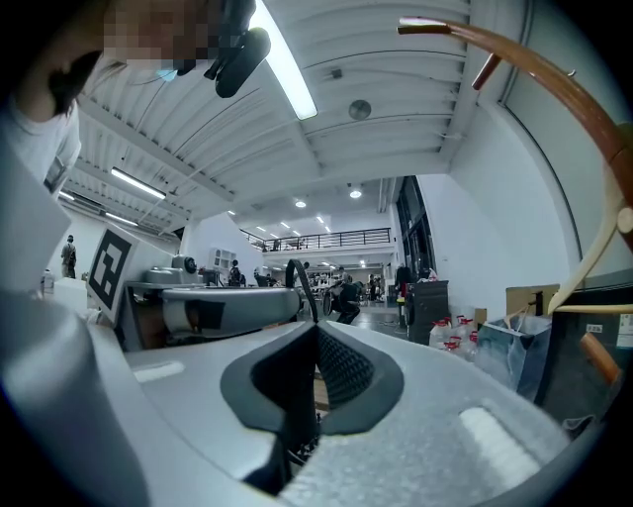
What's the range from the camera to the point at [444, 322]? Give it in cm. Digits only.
117.1
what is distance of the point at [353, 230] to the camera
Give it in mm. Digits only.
5726
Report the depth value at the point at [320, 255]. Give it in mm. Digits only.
5935
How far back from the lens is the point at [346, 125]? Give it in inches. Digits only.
54.2
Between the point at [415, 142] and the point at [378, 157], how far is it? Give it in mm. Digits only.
543
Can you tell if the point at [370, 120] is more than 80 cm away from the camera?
yes
